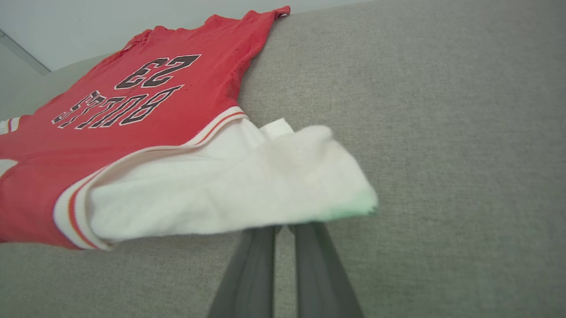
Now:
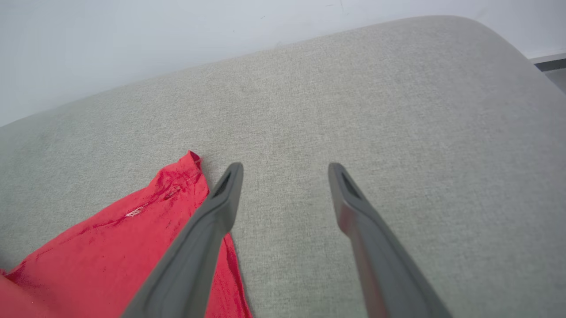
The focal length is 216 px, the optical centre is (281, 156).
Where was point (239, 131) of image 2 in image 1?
[310, 63]
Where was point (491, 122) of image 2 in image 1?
out of view
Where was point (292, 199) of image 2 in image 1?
[368, 123]
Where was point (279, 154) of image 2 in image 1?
[354, 83]
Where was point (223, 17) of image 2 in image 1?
out of view
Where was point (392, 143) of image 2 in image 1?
[485, 82]
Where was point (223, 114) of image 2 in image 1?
[293, 49]
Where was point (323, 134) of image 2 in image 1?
[404, 69]
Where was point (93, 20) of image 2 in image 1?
out of view
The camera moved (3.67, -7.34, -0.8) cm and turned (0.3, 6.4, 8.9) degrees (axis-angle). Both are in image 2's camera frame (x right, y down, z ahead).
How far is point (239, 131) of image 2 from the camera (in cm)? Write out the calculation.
Same point in image 1: (310, 63)
Lens distortion: small
Without the rotation = (310, 63) rotated by (-0.3, -6.4, -8.9) degrees = (271, 63)
Shift in y = 63 - 131 = -68 px
Pixels from centre = 63 - 156 = -93 px
Depth = (focal length * move down - pixels from centre * move ahead) / shift = (216 * (-7.34) - (-93) * (-0.8)) / (-68) = (-1585.44 - 74.4) / (-68) = -1659.84 / (-68) = 24.4 cm
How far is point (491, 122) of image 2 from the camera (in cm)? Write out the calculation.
Same point in image 1: out of view, so can't triangulate
Depth by eye ~ 19.2 cm
